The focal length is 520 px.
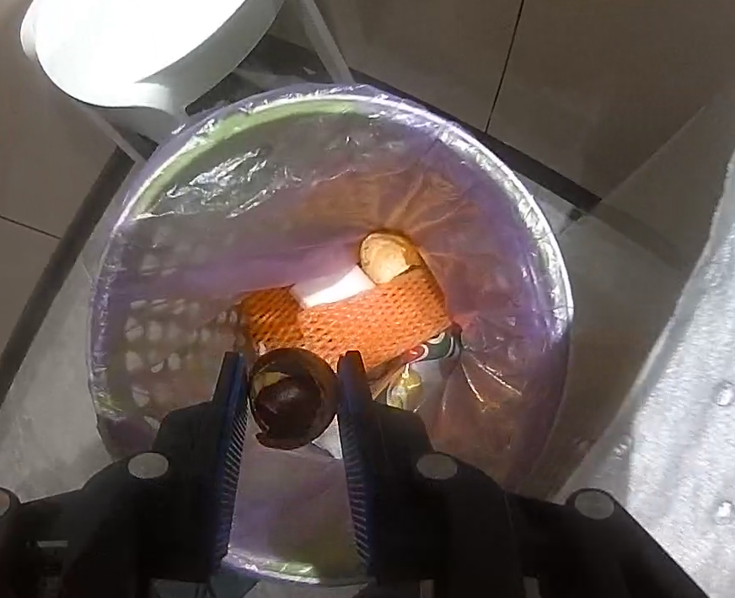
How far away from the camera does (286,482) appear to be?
0.30 m

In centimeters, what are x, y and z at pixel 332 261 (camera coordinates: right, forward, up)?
(-3.0, 44.2, 3.2)

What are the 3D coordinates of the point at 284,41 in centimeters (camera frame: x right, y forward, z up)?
(-13.9, 83.7, 45.7)

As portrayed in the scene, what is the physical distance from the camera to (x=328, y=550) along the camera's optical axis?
25.6 cm

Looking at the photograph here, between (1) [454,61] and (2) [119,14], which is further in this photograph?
(1) [454,61]

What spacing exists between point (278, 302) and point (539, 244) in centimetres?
24.7

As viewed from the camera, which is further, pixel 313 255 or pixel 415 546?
pixel 313 255

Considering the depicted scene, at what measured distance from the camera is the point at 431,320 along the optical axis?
0.44m

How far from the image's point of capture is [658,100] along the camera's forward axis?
42.9 cm

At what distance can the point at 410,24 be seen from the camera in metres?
0.56

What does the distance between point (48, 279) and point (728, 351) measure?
0.97m

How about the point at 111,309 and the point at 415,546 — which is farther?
the point at 111,309

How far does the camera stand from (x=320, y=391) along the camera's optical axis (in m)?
0.12

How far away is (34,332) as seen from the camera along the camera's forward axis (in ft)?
2.78

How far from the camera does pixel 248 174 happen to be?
0.29 m

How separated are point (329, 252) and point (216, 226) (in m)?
0.15

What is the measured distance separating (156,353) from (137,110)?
10.11 inches
